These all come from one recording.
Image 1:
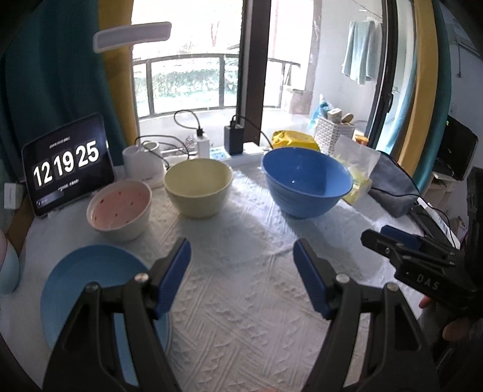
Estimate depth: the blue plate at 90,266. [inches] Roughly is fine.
approx. 7 inches

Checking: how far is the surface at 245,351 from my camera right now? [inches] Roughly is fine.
approx. 6 inches

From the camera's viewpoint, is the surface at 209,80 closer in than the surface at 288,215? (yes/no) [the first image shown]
no

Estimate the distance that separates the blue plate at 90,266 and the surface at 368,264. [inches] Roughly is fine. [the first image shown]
approx. 17 inches

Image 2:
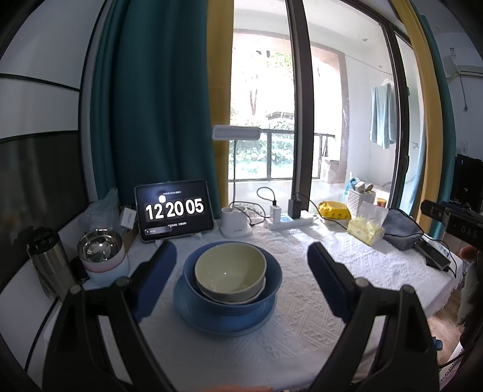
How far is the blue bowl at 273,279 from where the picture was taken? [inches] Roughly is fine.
approx. 11 inches

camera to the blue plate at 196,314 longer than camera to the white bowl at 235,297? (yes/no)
yes

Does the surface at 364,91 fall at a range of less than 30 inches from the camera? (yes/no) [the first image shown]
no

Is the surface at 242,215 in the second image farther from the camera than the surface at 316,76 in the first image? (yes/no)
no

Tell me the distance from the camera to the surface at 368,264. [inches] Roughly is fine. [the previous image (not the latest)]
approx. 9 inches

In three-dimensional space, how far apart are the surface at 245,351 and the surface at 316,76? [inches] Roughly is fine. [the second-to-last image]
approx. 99 inches

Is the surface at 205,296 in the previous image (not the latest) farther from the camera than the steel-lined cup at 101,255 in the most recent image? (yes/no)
no

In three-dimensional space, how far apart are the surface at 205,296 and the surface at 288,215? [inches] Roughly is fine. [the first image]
approx. 8 inches

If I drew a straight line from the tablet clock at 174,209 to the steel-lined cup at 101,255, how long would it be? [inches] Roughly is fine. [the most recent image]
approx. 11 inches

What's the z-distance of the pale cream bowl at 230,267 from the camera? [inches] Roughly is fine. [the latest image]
approx. 13 inches

